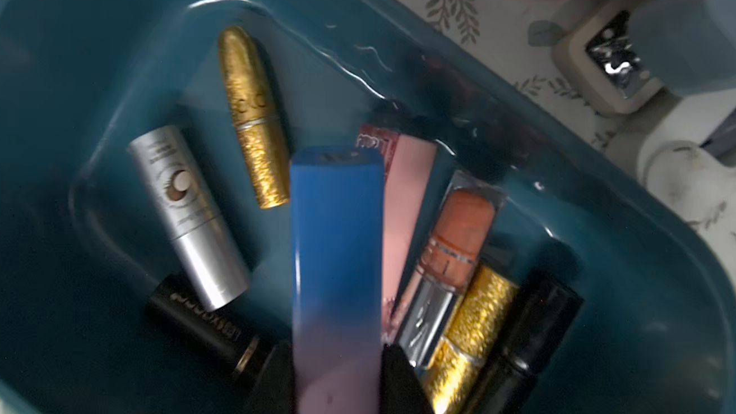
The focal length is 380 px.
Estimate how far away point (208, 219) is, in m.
0.160
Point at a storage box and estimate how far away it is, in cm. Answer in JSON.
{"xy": [13, 148], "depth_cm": 14.1}
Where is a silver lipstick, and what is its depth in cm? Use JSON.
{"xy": [190, 218], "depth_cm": 15.8}
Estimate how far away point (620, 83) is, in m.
0.153
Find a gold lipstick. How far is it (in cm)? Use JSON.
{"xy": [254, 120], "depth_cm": 15.7}
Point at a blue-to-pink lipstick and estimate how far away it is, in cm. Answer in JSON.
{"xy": [338, 266], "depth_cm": 7.8}
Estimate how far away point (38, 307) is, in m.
0.153
